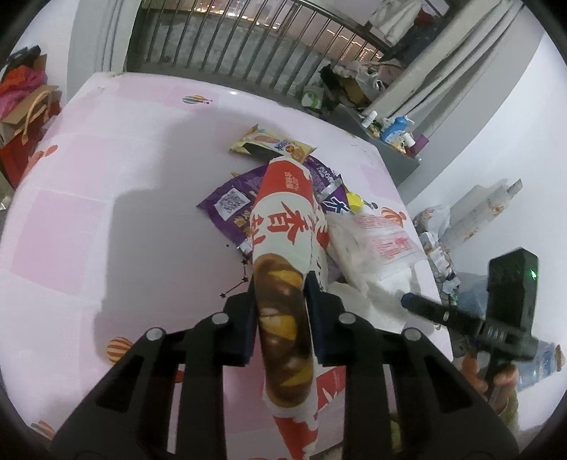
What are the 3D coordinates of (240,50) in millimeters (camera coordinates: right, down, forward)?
(-395, -1589, 1463)

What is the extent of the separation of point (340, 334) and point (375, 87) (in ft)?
4.98

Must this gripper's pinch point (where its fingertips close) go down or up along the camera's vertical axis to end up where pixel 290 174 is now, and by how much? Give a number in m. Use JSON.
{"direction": "up", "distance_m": 0.068}

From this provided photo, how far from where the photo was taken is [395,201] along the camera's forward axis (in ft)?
1.35

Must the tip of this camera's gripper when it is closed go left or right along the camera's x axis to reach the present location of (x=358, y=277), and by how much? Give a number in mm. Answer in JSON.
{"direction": "right", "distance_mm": 72}

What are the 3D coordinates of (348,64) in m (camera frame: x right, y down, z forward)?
(0.501, -1.280, 1.320)

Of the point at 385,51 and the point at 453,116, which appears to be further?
the point at 385,51

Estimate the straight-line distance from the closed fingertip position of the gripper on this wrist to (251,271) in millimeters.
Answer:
59

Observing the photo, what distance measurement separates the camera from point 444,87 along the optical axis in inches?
35.61

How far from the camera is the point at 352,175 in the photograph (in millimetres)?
378

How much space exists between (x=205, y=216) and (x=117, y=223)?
83 mm

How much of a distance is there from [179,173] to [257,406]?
0.22 meters

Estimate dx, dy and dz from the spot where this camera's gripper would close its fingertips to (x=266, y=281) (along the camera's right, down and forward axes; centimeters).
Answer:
(-0.8, -1.0, -3.2)

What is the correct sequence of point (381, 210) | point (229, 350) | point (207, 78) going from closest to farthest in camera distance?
point (229, 350) → point (381, 210) → point (207, 78)

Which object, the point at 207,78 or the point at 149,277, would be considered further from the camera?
the point at 207,78

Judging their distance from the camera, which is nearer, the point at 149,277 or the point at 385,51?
the point at 149,277

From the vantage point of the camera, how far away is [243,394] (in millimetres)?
118

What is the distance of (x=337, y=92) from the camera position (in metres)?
1.40

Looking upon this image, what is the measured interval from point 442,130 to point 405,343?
157.8 cm

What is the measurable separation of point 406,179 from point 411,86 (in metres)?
0.65

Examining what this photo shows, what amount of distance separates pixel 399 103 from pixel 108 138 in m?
1.45

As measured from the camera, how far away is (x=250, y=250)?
19.2 cm

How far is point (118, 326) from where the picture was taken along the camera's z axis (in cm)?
10.6

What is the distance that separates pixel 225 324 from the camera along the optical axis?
0.07 m

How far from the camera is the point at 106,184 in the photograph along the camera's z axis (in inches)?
6.19

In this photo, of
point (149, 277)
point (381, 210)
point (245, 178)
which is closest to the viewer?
point (149, 277)

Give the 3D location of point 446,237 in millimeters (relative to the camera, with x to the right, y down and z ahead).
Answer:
(1251, 80, 1355)
